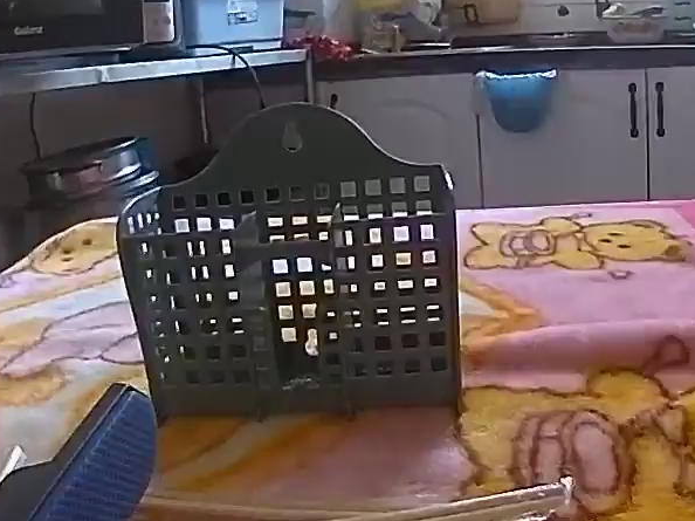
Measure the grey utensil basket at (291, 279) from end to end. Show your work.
Actual span: about 17.4 cm
Edges: (282, 105), (293, 411)
Apparent span = sqrt((293 - 282)^2 + (411 - 105)^2) = 306 px
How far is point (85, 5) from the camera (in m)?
0.97
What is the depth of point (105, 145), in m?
1.24
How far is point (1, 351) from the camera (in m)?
0.46
